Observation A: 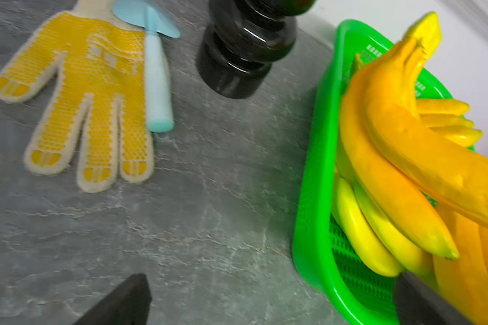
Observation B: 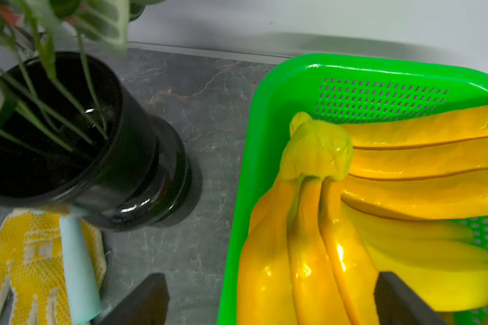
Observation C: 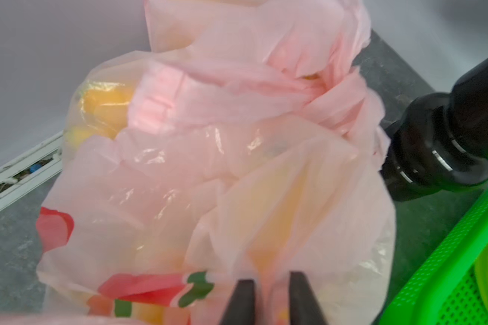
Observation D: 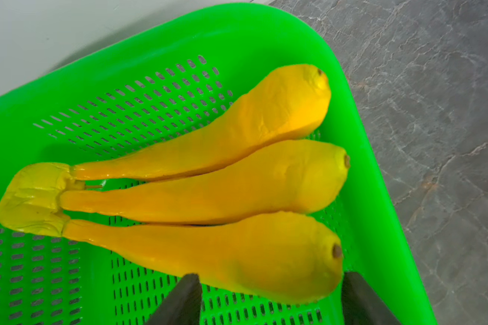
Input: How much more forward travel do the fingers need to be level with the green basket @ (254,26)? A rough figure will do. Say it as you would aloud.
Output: Eighty millimetres
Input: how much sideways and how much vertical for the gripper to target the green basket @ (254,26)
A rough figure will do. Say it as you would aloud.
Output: Six millimetres to the left, eighty-one millimetres up
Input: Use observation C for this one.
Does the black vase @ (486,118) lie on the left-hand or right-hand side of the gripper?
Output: Right
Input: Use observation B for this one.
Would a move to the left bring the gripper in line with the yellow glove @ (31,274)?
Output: Yes
